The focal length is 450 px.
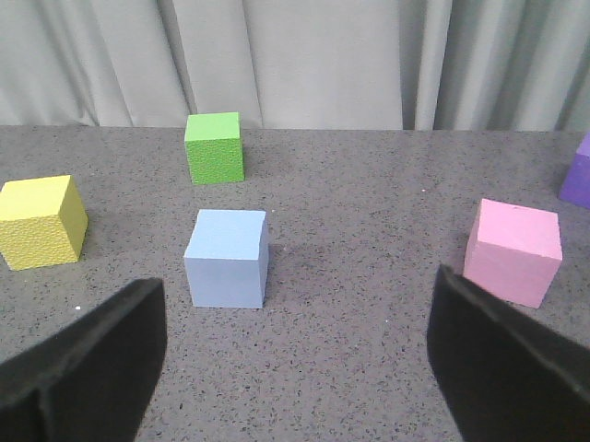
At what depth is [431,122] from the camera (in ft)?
2.096

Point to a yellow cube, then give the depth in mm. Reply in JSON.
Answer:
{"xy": [41, 222], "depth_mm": 402}

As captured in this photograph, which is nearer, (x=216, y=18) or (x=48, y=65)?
(x=216, y=18)

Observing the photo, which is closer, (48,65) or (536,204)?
(536,204)

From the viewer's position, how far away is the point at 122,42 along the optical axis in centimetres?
56.7

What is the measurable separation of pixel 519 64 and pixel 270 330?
19.59 inches

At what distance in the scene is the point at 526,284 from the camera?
37.5cm

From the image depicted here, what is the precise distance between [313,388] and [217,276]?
0.113 m

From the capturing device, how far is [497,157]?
573 mm

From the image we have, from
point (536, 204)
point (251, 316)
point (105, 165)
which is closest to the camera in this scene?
point (251, 316)

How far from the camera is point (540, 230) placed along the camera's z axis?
1.231 ft

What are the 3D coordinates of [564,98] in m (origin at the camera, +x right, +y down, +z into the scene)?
(0.362, -0.137, 0.614)

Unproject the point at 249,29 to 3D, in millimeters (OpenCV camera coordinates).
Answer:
(-58, -215, 572)

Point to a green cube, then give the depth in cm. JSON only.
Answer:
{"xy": [214, 148], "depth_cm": 50.7}

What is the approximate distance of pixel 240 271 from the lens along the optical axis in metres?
0.361

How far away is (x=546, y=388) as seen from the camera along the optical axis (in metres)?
0.070

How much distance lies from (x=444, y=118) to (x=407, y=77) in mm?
89

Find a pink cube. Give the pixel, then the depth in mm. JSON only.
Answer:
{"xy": [513, 251], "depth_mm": 360}

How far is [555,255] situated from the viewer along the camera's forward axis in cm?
35.2

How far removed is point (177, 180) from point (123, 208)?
0.232 feet
